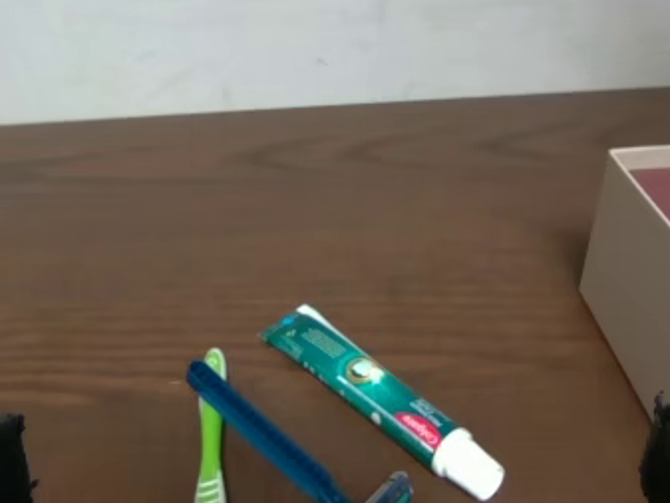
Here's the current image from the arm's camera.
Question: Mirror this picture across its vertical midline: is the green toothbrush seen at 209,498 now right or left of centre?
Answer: right

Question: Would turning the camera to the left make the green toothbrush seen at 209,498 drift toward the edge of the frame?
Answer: no

